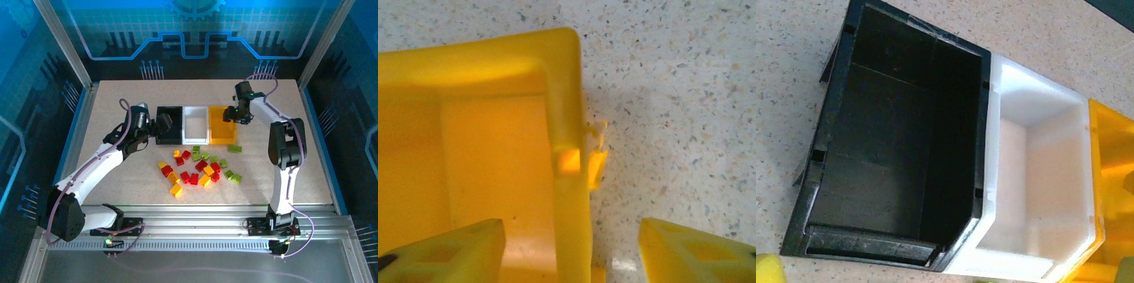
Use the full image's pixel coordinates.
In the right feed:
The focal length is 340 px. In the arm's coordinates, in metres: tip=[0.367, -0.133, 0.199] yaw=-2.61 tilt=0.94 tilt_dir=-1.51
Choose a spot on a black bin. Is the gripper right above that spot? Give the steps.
Black bin: pixel (893, 151)
Where the gripper would land: (815, 266)
Gap right in the picture ≈ 0.054 m
Gap up in the picture ≈ 0.097 m
Picture right, in the arm's axes = (cos(yaw), sin(yaw)) = (cos(-2.61), sin(-2.61)) = (-0.862, -0.507)
Picture up, in the arm's axes = (-sin(yaw), cos(yaw)) = (0.507, -0.862)
Move = gap right × picture right + gap up × picture up = 0.054 × (-0.862, -0.507) + 0.097 × (0.507, -0.862) = (0.003, -0.111) m
Target = tip + move = (0.367, -0.133) + (0.003, -0.111) = (0.370, -0.244) m
Distance to move = √(0.003² + (-0.111)²) = 0.111 m
Lined up (within 0.02 m)? 0.111 ≥ 0.02, so no
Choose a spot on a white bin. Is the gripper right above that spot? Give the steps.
White bin: pixel (1038, 185)
Where the gripper would land: (815, 266)
Gap right in the picture ≈ 0.210 m
Gap up in the picture ≈ 0.082 m
Picture right, in the arm's axes = (cos(yaw), sin(yaw)) = (cos(-2.61), sin(-2.61)) = (-0.862, -0.507)
Picture up, in the arm's axes = (-sin(yaw), cos(yaw)) = (0.507, -0.862)
Move = gap right × picture right + gap up × picture up = 0.210 × (-0.862, -0.507) + 0.082 × (0.507, -0.862) = (-0.139, -0.177) m
Target = tip + move = (0.367, -0.133) + (-0.139, -0.177) = (0.228, -0.310) m
Distance to move = √((-0.139)² + (-0.177)²) = 0.225 m
Lined up (within 0.02 m)? 0.225 ≥ 0.02, so no
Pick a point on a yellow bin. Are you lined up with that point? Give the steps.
Yellow bin: pixel (1120, 160)
Where the gripper would land: (815, 266)
Gap right in the picture ≈ 0.332 m
Gap up in the picture ≈ 0.124 m
Picture right, in the arm's axes = (cos(yaw), sin(yaw)) = (cos(-2.61), sin(-2.61)) = (-0.862, -0.507)
Picture up, in the arm's axes = (-sin(yaw), cos(yaw)) = (0.507, -0.862)
Move = gap right × picture right + gap up × picture up = 0.332 × (-0.862, -0.507) + 0.124 × (0.507, -0.862) = (-0.223, -0.275) m
Target = tip + move = (0.367, -0.133) + (-0.223, -0.275) = (0.144, -0.408) m
Distance to move = √((-0.223)² + (-0.275)²) = 0.354 m
Lined up (within 0.02 m)? 0.354 ≥ 0.02, so no
